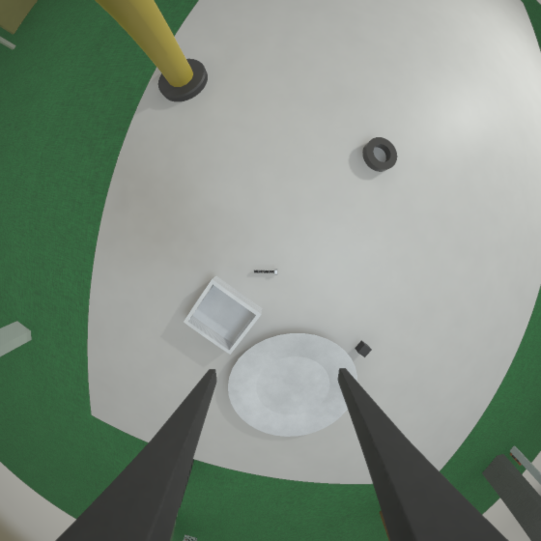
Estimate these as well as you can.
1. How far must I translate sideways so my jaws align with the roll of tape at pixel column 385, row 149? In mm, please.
Right by 188mm
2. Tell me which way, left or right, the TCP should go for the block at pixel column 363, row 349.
Right
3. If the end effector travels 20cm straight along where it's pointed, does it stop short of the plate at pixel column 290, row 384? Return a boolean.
True
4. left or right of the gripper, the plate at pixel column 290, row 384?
Right
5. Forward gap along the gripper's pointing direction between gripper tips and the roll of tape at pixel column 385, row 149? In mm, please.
285mm
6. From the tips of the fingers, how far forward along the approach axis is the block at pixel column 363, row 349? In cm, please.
26.2cm
